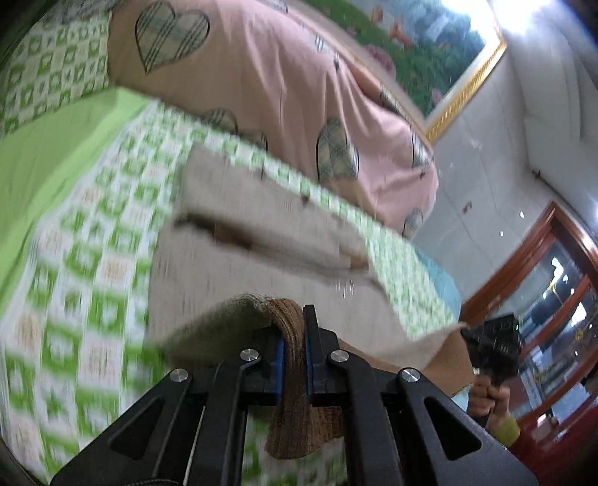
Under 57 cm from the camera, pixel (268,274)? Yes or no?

yes

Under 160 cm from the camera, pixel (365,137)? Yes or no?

yes

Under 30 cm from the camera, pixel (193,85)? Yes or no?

no

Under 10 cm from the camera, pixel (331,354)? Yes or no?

yes

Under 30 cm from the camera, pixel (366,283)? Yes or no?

no

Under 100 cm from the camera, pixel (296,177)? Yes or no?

yes

